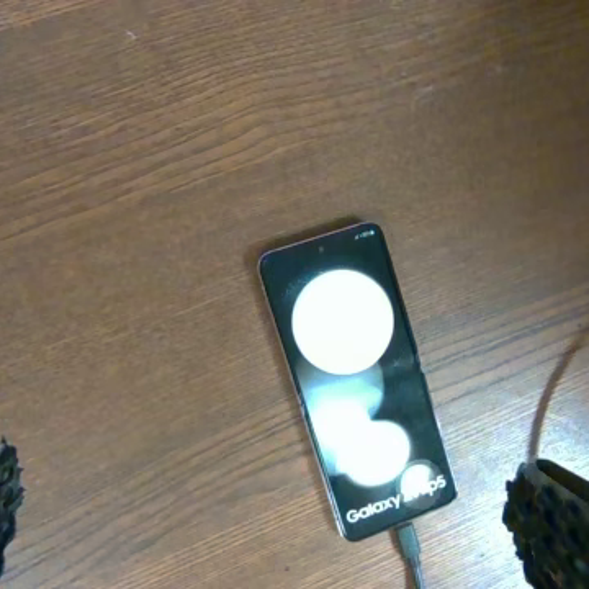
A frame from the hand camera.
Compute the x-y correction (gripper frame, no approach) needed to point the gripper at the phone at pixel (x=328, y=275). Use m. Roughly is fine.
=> 0.03 m to the right, then 0.04 m down
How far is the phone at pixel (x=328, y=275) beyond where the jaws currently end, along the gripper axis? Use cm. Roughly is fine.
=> ~19 cm
